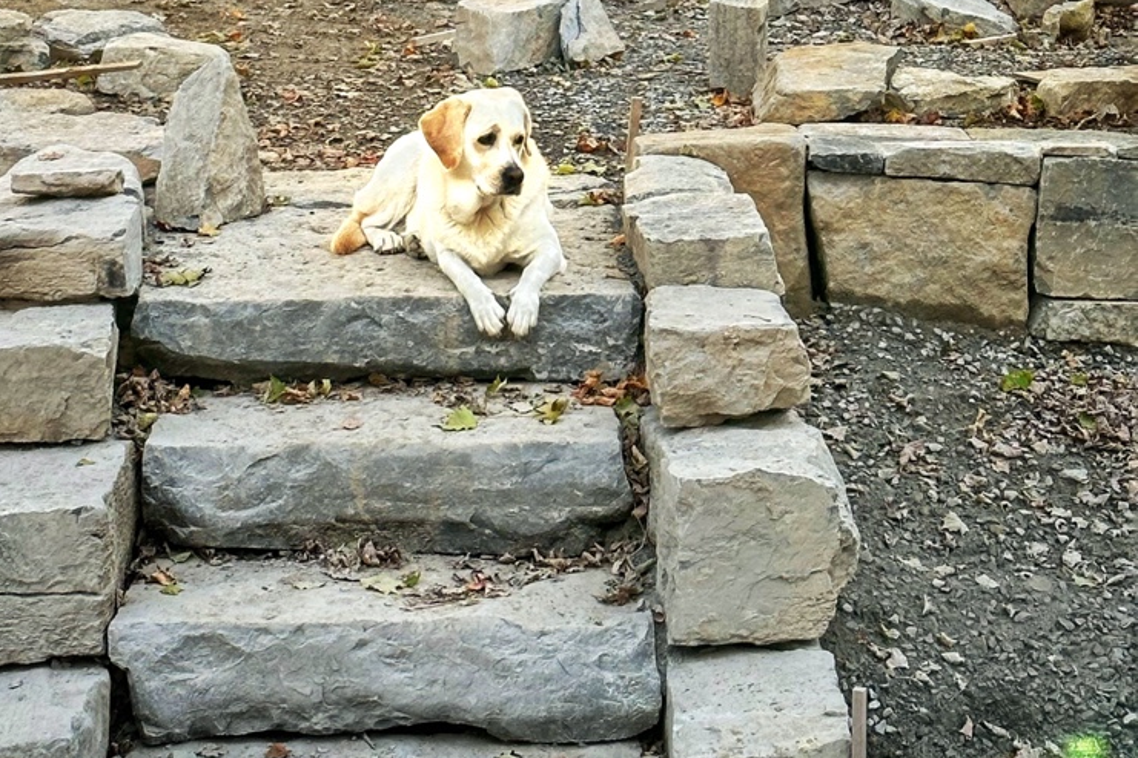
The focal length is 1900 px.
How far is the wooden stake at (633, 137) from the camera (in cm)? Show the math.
Edge pixels: (637, 96), (629, 169)
Actual size ≈ 27.5 cm
Size in the image = sqrt((637 - 629)^2 + (169 - 96)^2) = 73 px
Distance = focal length * actual size / size in the image = 1900 * 27.5 / 73 = 715.8 cm
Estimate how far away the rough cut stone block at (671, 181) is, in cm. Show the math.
Edge pixels: (623, 185), (728, 175)
Actual size ≈ 34.7 cm
Size in the image = sqrt((728 - 623)^2 + (185 - 175)^2) = 105 px
Distance = focal length * actual size / size in the image = 1900 * 34.7 / 105 = 627.9 cm
